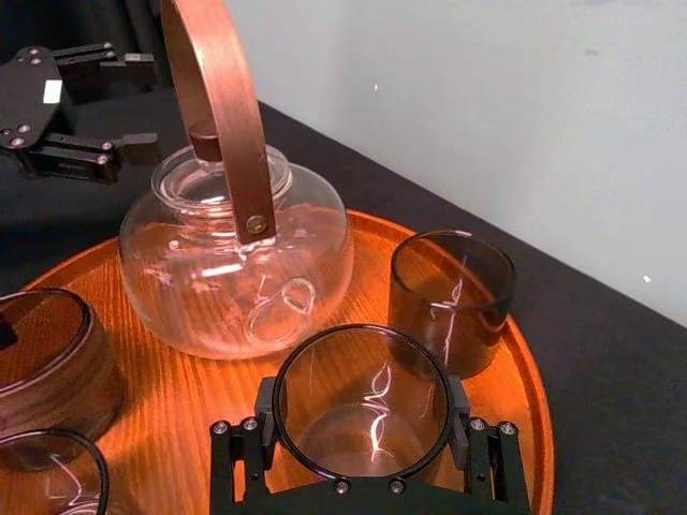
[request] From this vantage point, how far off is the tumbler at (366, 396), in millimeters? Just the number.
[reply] 198
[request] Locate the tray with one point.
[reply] (161, 396)
